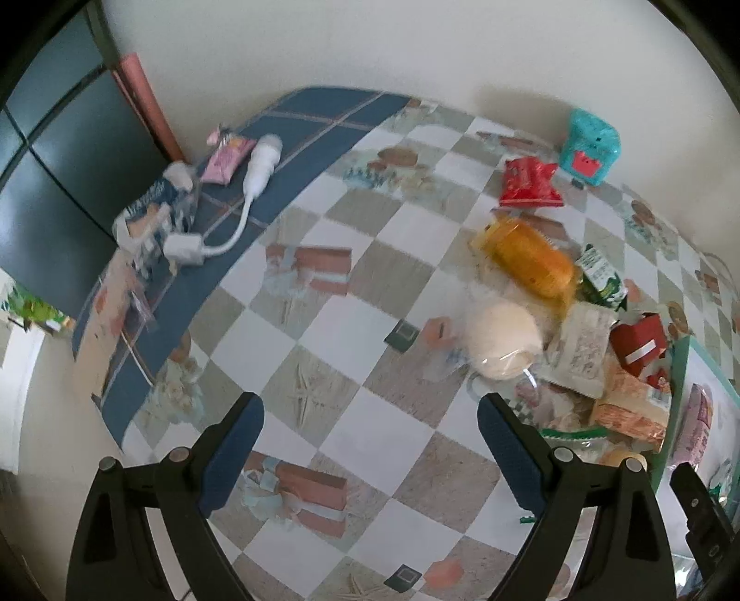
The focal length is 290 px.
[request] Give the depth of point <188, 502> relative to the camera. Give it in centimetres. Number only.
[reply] 5
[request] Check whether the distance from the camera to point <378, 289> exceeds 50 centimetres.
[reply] no
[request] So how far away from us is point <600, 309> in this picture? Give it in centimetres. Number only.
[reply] 19
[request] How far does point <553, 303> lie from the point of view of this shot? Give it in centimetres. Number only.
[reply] 21
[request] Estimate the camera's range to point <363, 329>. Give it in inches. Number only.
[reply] 9
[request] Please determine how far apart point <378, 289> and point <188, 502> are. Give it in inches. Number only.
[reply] 8
